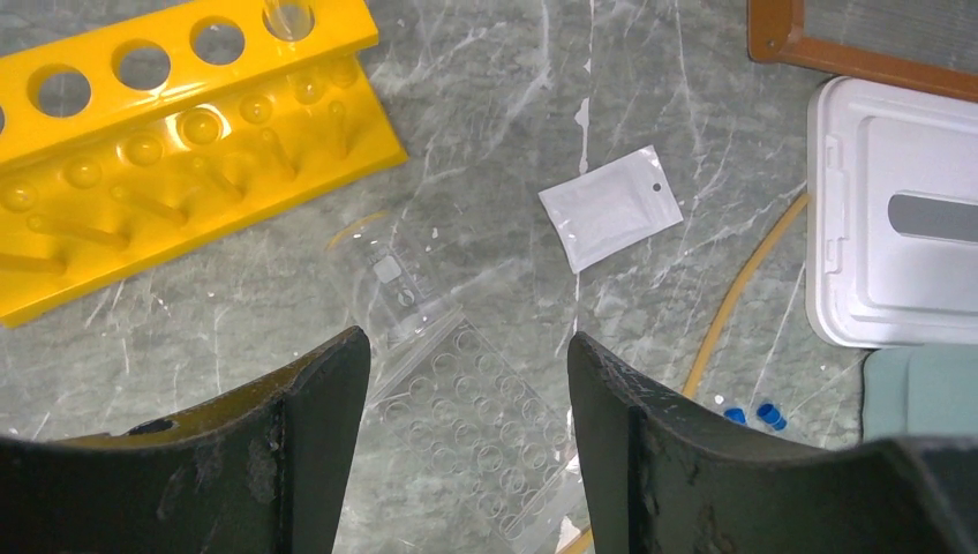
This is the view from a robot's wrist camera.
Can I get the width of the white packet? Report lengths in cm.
5.7 centimeters

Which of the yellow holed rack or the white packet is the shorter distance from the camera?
the yellow holed rack

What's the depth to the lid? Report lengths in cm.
39.6 centimeters

